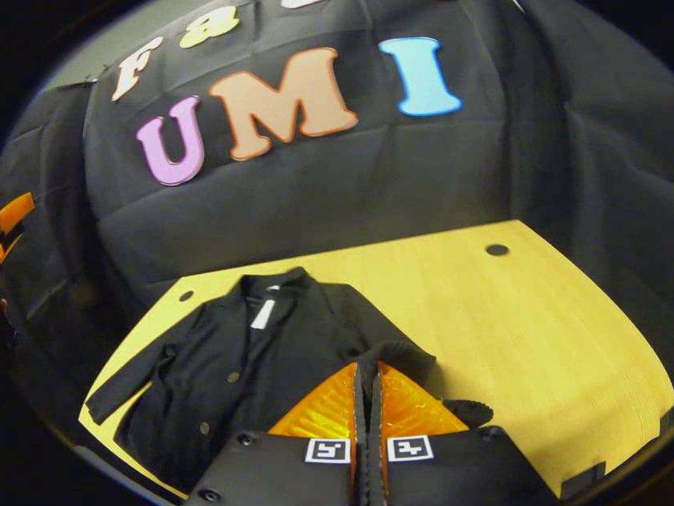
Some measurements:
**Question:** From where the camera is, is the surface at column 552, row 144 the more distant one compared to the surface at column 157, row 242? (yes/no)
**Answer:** No.

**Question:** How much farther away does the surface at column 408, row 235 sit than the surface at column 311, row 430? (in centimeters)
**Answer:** Depth-wise, the surface at column 408, row 235 exceeds the surface at column 311, row 430 by 69.9 cm.

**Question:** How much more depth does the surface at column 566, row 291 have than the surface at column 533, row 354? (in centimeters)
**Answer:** From the camera, the surface at column 566, row 291 is more distant than the surface at column 533, row 354 by 8.2 cm.

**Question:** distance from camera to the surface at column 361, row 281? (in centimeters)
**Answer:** The range from the camera to the surface at column 361, row 281 is 56.7 cm.

